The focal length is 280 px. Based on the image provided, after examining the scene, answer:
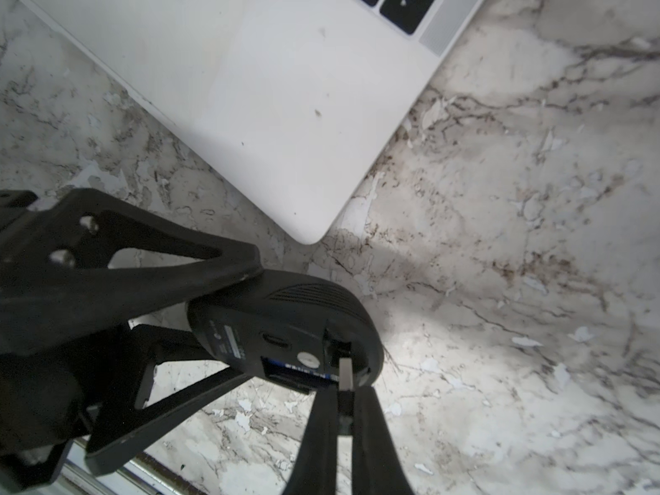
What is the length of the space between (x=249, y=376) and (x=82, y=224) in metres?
0.095

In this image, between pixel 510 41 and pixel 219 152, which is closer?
pixel 510 41

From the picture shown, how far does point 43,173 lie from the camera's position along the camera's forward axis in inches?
7.42

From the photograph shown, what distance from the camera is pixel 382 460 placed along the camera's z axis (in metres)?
0.062

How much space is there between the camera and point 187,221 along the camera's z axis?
165mm

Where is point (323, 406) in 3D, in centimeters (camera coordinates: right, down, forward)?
(-0.2, 4.4, 8.4)

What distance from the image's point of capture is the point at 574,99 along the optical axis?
106 mm

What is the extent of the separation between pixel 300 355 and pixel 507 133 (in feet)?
0.395

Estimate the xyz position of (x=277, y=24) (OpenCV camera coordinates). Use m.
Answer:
(-0.023, -0.092, 0.125)

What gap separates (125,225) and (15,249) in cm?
3.3

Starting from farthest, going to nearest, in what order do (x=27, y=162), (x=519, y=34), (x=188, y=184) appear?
(x=27, y=162) → (x=188, y=184) → (x=519, y=34)

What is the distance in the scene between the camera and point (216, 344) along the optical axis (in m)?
0.134

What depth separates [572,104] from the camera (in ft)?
0.349

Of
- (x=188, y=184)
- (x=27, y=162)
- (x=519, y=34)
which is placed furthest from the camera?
(x=27, y=162)

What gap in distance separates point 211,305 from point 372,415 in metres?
0.075

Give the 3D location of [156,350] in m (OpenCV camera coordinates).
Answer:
(-0.092, 0.051, 0.152)

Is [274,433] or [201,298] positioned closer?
[201,298]

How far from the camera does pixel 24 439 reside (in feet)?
0.309

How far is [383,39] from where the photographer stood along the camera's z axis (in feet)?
0.371

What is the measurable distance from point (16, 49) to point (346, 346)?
25.6cm

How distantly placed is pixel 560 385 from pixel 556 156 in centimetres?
9.6

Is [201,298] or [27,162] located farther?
[27,162]

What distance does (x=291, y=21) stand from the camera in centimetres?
12.3
